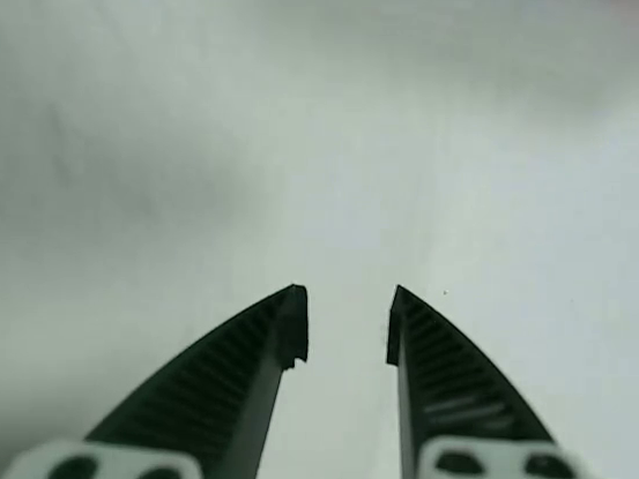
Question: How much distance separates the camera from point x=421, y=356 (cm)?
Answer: 10.4 centimetres

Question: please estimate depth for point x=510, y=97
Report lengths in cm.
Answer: 19.6 centimetres

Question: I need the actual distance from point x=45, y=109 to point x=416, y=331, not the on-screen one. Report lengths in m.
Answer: 0.141 metres

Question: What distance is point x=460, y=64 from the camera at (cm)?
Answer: 19.2 centimetres

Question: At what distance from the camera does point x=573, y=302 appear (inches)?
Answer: 8.0 inches

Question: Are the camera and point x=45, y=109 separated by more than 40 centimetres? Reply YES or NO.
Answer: NO

